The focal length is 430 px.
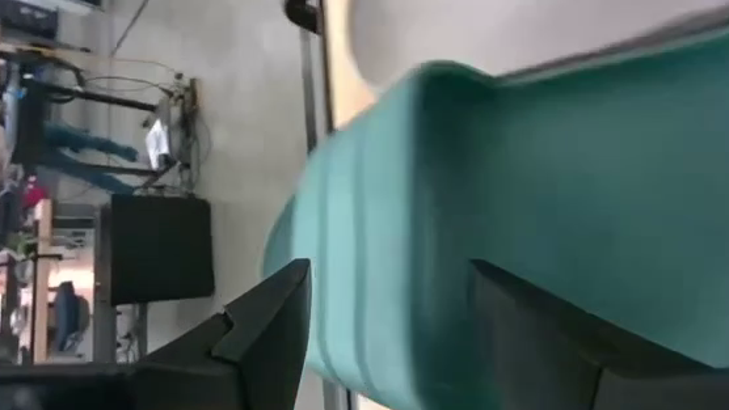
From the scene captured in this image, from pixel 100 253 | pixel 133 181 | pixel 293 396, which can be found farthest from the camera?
pixel 133 181

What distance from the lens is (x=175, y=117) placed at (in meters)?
2.856

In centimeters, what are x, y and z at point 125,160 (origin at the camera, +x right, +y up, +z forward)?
(-183.9, 34.3, 319.0)

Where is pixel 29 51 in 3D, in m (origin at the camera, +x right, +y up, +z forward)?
(-1.850, 0.848, 2.260)

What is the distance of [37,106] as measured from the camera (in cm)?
238.3

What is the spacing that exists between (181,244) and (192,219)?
0.165 meters

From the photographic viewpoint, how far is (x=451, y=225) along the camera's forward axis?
0.111 metres

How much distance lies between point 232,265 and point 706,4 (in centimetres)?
248.8

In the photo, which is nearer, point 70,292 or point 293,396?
point 293,396

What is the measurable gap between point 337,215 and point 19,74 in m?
2.943

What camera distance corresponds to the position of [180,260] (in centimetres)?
238.0

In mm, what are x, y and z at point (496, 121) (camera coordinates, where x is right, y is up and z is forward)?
(37, 24, 120)

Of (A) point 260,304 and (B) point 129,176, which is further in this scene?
(B) point 129,176

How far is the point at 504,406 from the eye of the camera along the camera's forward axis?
0.285ft

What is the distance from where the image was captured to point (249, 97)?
2.350 meters

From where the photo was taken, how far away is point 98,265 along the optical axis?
2.223m

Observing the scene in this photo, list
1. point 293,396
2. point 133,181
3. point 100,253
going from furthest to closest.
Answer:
1. point 133,181
2. point 100,253
3. point 293,396

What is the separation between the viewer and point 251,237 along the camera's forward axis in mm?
2282

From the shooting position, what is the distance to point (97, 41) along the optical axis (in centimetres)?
458.9

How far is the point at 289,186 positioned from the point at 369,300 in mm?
1973

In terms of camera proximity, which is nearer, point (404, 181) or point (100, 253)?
point (404, 181)

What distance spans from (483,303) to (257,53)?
96.46 inches

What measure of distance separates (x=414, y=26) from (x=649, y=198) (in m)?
0.092
